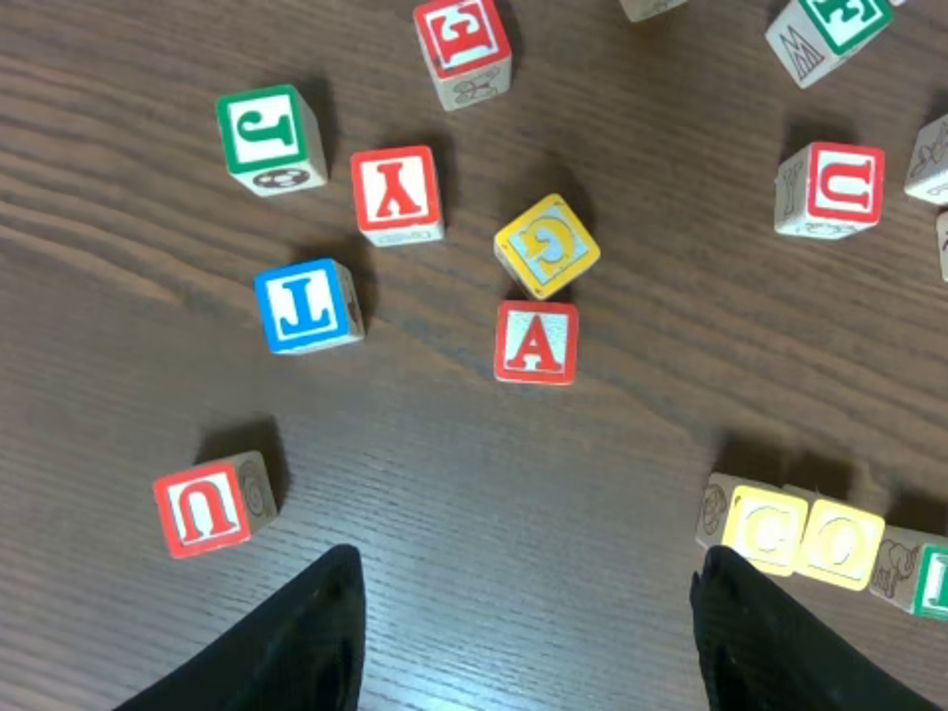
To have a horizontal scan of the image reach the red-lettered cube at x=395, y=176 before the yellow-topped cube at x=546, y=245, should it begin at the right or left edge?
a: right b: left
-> b: left
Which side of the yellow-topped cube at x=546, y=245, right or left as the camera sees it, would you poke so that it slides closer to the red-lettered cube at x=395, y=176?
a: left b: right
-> b: right
